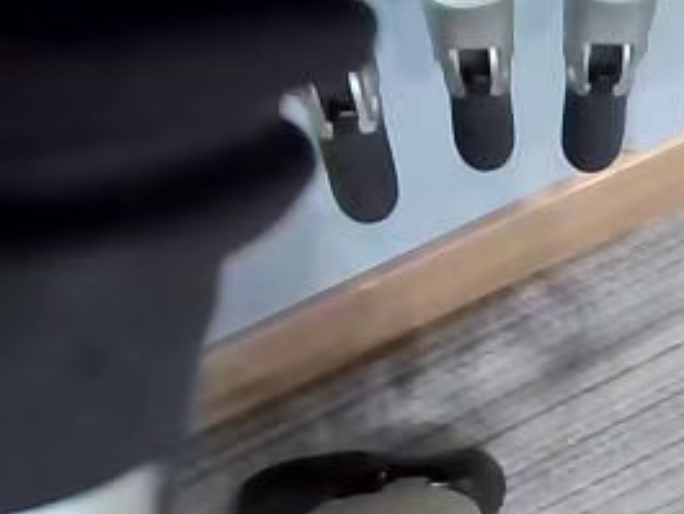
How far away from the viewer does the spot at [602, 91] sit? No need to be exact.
20 cm from the camera.
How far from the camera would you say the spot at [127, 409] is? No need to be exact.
The depth is 8 cm.
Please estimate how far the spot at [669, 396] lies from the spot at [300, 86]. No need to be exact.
That's roughly 58 cm.
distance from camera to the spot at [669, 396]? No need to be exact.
Around 58 cm.
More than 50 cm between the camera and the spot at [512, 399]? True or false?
True
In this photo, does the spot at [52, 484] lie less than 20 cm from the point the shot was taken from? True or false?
True
